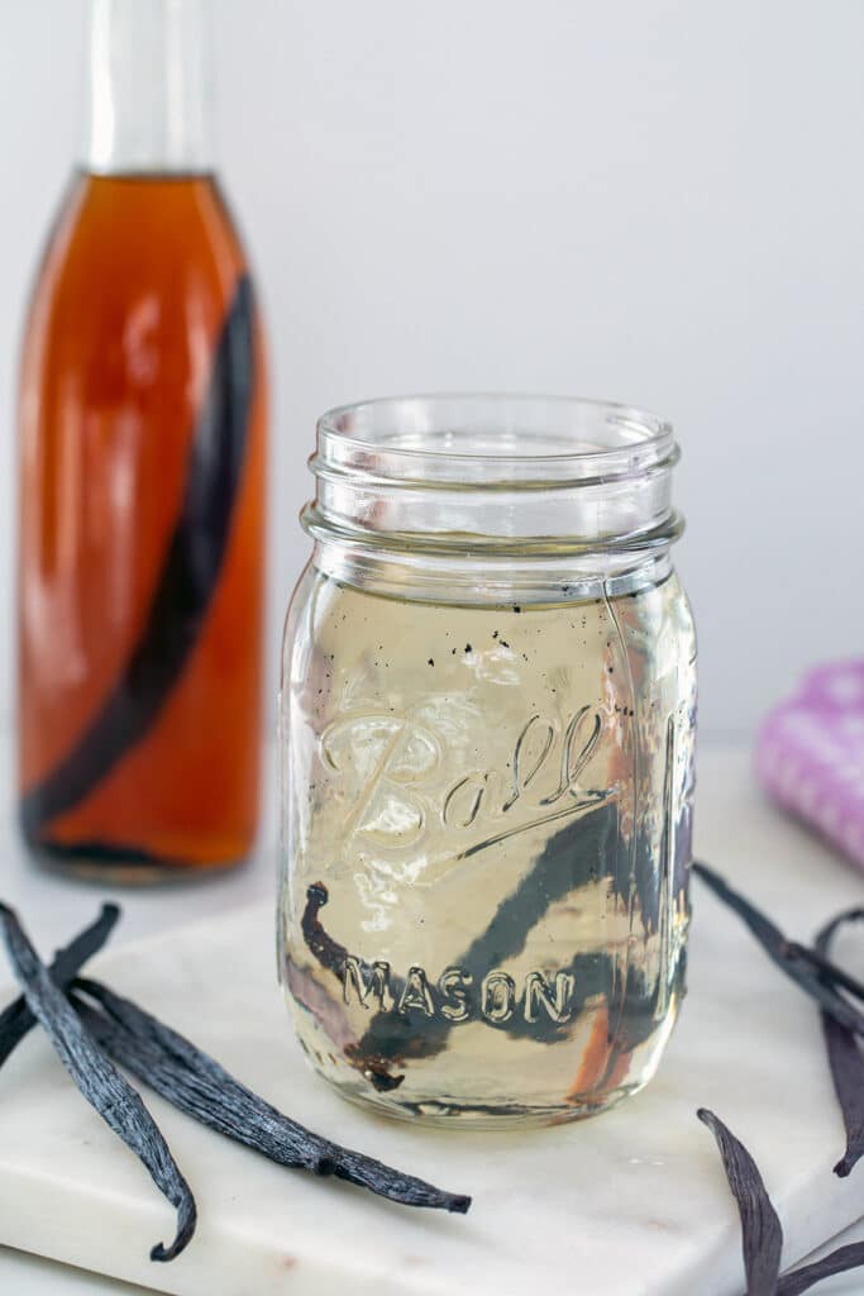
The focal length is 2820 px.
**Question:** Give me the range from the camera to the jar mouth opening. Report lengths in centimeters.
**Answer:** 57.5

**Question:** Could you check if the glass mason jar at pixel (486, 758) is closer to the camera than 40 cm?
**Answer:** No.

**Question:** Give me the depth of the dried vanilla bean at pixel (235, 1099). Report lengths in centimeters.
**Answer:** 53.0

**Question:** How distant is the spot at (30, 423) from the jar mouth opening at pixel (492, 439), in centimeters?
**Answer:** 17.3

